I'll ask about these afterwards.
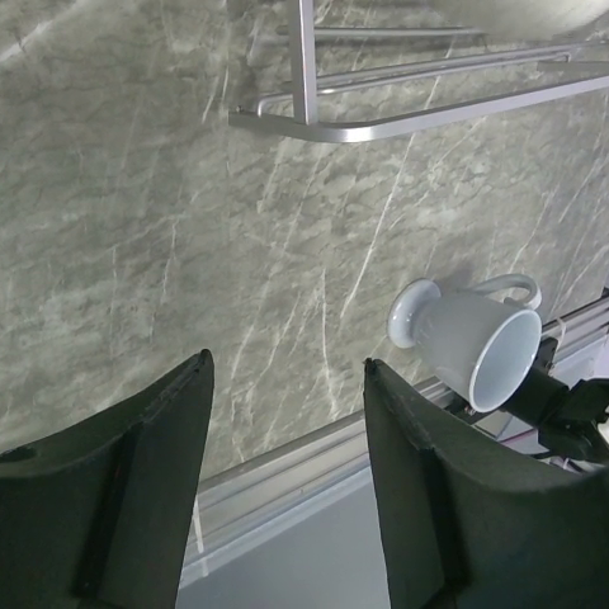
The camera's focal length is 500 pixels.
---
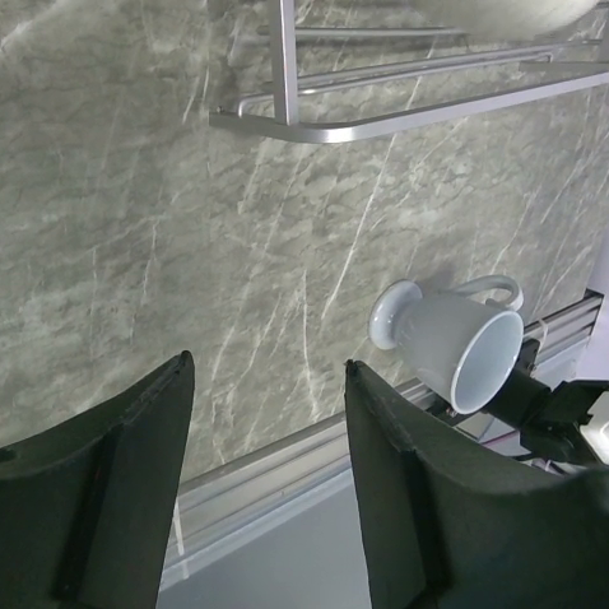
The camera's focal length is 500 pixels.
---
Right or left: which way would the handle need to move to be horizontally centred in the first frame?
left

